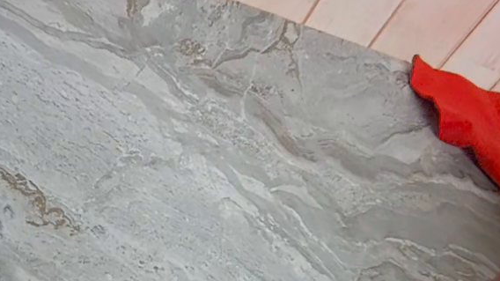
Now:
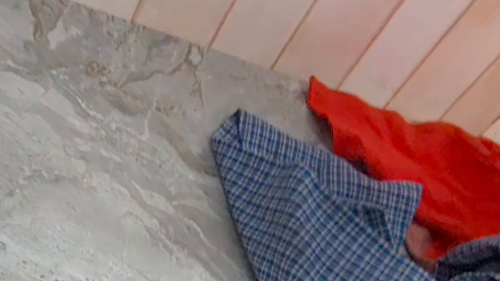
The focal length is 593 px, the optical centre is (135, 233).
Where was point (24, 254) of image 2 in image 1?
[123, 238]
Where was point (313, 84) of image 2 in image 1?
[417, 63]
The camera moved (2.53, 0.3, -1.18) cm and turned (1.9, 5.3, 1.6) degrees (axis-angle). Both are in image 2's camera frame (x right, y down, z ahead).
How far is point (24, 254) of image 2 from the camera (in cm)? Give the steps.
Match in image 1: (123, 238)
Lens distortion: small
With the camera's turn undone = (123, 238) rotated by (-1.9, -5.3, -1.6) degrees = (68, 259)
Disparity in x = 68 - 24 = 44 px
Pixels from centre = 68 - 135 = -67 px
Depth = (focal length * move right - pixels from centre * move ahead) / disparity = (593 * 2.53 - (-67) * (-1.18)) / 44 = (1500.29 - 79.06) / 44 = 1421.23 / 44 = 32.3 cm
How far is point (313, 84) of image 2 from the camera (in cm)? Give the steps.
Match in image 1: (417, 63)
Lens distortion: small, but non-square pixels can throw off triangulation
Depth by eye ≈ 53.1 cm
